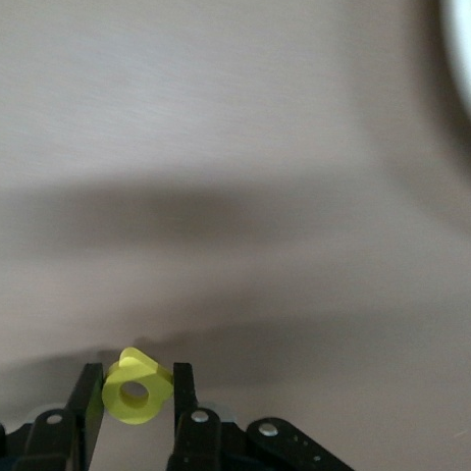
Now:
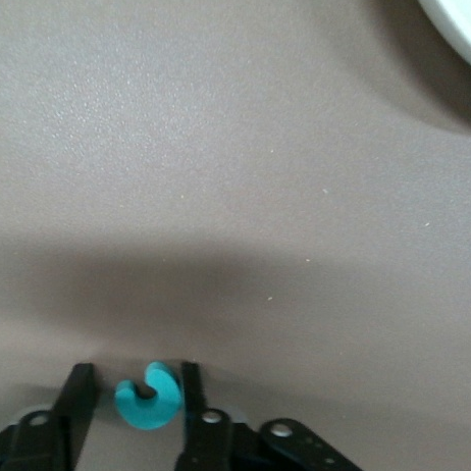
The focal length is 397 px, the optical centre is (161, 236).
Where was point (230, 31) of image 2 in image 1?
[367, 248]
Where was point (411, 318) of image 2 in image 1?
out of view
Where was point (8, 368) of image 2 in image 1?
out of view
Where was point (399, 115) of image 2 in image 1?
out of view
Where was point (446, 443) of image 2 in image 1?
out of view
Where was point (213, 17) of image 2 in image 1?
[350, 244]
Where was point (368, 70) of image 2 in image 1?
out of view
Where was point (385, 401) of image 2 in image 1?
out of view
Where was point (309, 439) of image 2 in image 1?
on the gripper
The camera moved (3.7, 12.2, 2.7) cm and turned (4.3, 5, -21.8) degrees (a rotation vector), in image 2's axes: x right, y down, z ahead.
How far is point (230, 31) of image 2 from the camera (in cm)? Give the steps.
Same point in image 1: (367, 248)
Lens distortion: small
Corrected for the turn = (367, 248) rotated by (-4.3, -5, 21.8) degrees = (304, 344)
Disparity in y = 344 - 31 = 313 px
Pixels from centre = 344 - 236 = 108 px
Depth = (focal length * move down - pixels from centre * move ahead) / disparity = (397 * 12.2 - 108 * 2.7) / 313 = (4843.4 - 291.6) / 313 = 4551.8 / 313 = 14.5 cm
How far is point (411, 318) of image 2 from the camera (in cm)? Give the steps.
Same point in image 1: out of view, so can't triangulate
Estimated depth ~ 16.3 cm
